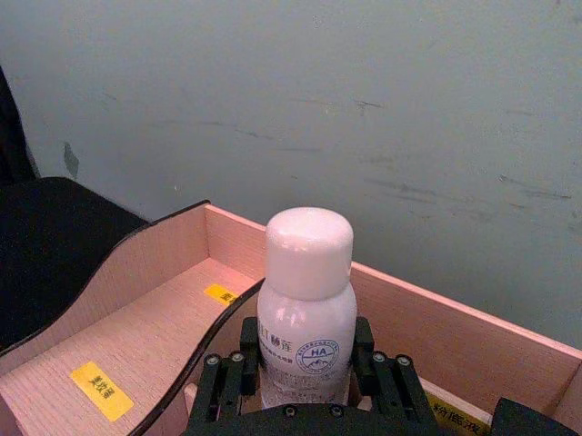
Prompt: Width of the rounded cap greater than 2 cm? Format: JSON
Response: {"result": true}

